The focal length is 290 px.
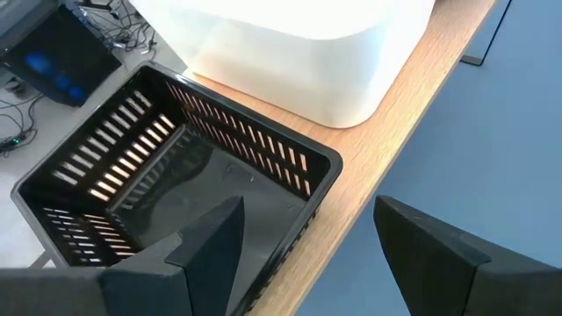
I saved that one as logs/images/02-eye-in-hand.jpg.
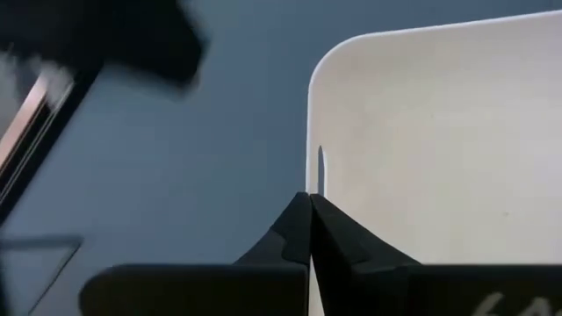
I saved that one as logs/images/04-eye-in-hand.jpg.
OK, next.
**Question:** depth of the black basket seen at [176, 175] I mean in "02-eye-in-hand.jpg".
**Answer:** 0.202 m

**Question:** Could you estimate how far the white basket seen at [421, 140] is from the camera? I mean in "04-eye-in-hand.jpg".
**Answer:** 0.153 m

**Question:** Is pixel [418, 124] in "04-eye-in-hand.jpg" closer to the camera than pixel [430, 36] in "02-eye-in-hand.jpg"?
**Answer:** Yes

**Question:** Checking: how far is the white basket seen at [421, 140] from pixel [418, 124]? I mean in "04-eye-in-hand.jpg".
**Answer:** 0.009 m

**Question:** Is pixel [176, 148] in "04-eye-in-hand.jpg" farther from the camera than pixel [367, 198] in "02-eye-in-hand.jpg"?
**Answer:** Yes

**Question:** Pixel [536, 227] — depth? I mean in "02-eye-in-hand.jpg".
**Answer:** 0.261 m

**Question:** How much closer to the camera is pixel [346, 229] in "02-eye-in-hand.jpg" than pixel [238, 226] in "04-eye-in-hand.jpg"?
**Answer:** 0.108 m

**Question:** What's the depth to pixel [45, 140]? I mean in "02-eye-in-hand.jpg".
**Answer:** 1.913 m

